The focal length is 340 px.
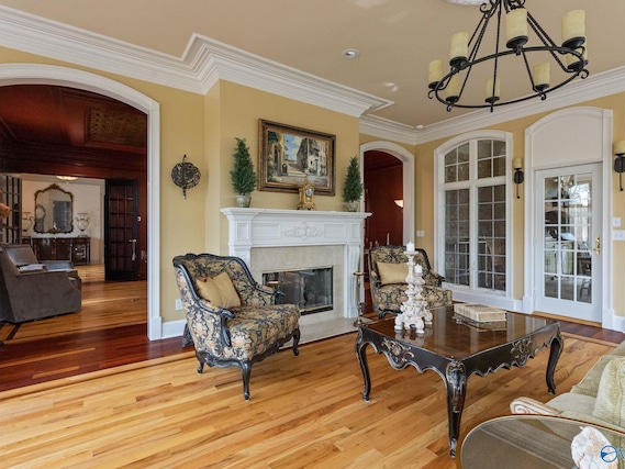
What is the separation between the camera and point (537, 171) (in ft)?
15.9

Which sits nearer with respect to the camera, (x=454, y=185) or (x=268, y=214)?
(x=268, y=214)

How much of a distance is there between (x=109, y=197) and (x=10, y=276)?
4.16 metres

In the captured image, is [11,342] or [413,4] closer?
[413,4]

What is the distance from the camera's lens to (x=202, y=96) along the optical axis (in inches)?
161

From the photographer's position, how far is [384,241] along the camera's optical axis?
29.2 feet

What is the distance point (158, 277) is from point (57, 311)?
6.90ft

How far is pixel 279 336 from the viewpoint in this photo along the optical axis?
2.88 metres

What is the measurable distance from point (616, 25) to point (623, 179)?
5.74 feet

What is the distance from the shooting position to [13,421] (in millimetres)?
2172

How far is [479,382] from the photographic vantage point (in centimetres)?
267

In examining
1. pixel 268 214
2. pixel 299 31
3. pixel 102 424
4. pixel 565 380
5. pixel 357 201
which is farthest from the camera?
pixel 357 201

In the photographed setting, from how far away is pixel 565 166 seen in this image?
4515mm

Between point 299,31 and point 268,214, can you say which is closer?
point 299,31

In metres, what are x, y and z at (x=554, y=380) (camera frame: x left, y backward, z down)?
(-1.88, -2.66, 1.14)

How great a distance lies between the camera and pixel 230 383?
8.80 feet

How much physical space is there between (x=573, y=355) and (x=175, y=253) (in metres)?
4.17

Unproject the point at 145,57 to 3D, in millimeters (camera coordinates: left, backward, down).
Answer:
(1737, -3595, -1840)

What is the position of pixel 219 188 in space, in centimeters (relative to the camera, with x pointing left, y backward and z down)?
(100, -370, -49)

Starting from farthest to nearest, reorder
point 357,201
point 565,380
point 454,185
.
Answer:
point 454,185
point 357,201
point 565,380

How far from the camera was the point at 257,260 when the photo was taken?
153 inches

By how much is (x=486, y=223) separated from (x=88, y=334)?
5.74 metres

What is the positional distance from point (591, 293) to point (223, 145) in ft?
16.0
